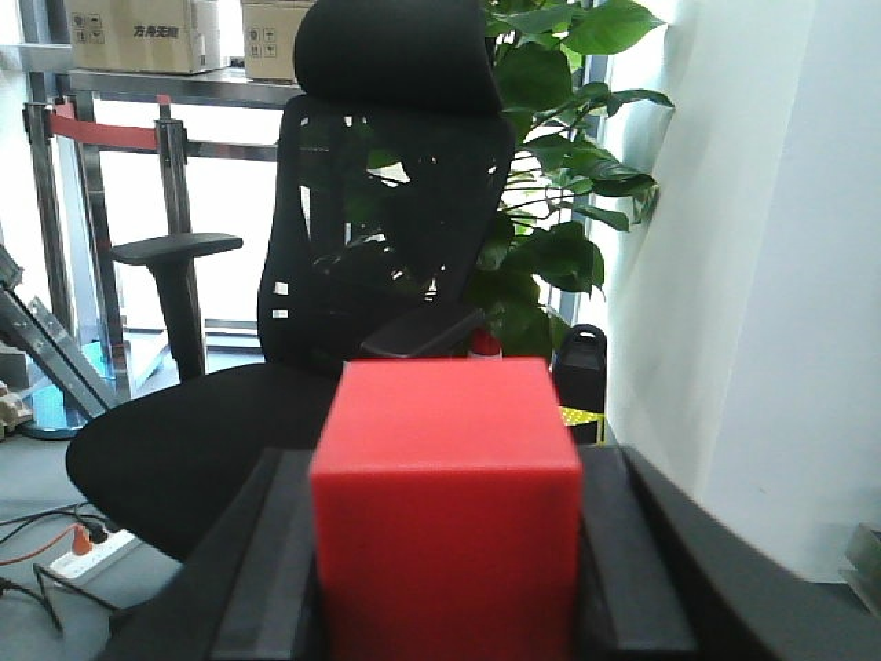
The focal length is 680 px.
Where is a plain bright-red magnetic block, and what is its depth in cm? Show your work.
Position in the image: (448, 468)
Endpoints: (314, 509), (578, 509)
Size in pixels = 578 - 314 = 264 px
Real size ≈ 3.1 cm
Distance = focal length × real size / size in pixels = 680 × 3.1 / 264 = 8.0 cm
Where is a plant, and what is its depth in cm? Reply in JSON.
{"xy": [530, 223], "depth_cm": 152.2}
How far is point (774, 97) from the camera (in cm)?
104.5
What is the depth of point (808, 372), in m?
1.130
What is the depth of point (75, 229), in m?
1.880
